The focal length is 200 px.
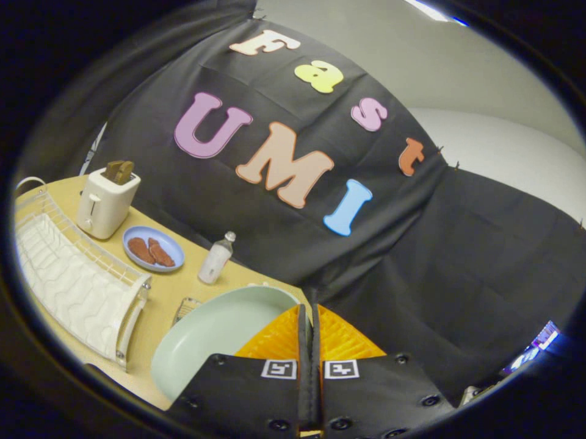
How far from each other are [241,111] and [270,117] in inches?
5.12

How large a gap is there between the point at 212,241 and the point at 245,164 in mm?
402

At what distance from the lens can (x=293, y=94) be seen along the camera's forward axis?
737 mm

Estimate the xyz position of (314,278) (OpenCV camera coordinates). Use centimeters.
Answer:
(10.8, 34.9, 98.9)

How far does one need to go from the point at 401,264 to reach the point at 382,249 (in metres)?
0.154

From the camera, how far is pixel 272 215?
0.864 meters

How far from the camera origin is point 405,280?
2.857ft

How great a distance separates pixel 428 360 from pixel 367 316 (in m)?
0.453

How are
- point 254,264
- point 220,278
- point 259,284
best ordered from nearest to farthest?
point 220,278 < point 259,284 < point 254,264

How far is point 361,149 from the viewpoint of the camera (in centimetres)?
88.6

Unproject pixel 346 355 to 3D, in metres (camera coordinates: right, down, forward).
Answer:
(0.022, 0.069, 0.067)

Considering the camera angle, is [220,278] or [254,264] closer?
[220,278]

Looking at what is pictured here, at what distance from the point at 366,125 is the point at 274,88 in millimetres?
498

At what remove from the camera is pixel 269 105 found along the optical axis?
0.729m

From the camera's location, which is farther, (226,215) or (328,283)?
(328,283)

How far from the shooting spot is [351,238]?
38.20 inches

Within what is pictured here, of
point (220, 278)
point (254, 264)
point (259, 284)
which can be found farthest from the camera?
point (254, 264)

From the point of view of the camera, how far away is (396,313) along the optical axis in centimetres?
78.6

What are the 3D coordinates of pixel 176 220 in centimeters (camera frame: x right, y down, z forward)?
(-50.7, -0.1, 76.1)

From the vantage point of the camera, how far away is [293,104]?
0.752 m

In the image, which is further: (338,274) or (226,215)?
(338,274)

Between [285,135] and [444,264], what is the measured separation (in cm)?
101.3

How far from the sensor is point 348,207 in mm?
940
